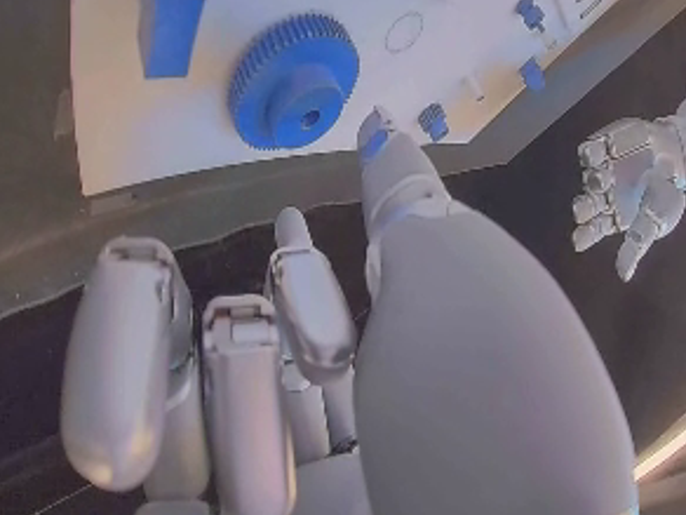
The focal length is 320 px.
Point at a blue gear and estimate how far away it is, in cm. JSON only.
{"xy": [294, 81], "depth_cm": 11.6}
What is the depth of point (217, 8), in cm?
8.5
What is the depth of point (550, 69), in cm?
32.4
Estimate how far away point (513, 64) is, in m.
0.262
